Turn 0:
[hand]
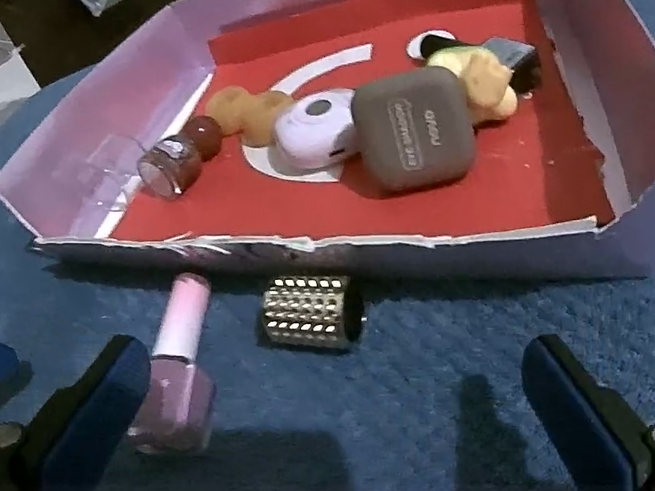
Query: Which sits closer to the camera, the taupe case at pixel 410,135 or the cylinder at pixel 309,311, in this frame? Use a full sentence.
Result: Looking at the taupe case at pixel 410,135 and the cylinder at pixel 309,311, the camera sits closer to the cylinder.
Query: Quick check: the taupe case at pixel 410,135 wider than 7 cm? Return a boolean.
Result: False
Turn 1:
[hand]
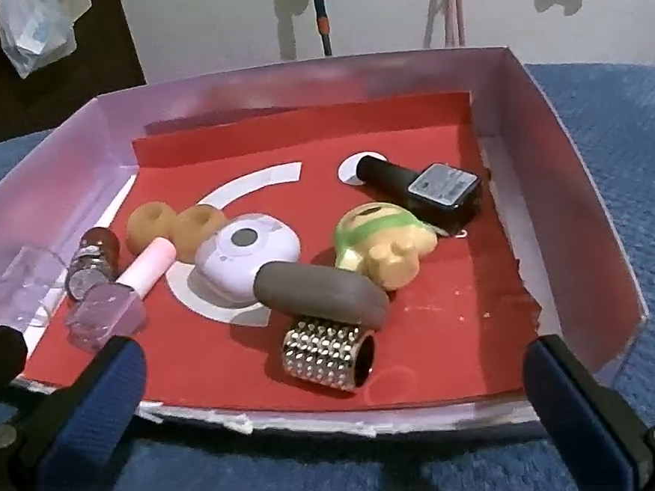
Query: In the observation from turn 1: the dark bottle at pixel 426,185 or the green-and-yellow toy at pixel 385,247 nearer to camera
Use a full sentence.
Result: Comparing the dark bottle at pixel 426,185 and the green-and-yellow toy at pixel 385,247, the smaller distance from the camera belongs to the green-and-yellow toy.
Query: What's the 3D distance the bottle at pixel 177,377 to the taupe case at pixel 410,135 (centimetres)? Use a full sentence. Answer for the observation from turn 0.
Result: The estimated distance from the taupe case at pixel 410,135 to the bottle at pixel 177,377 is 13.0 cm.
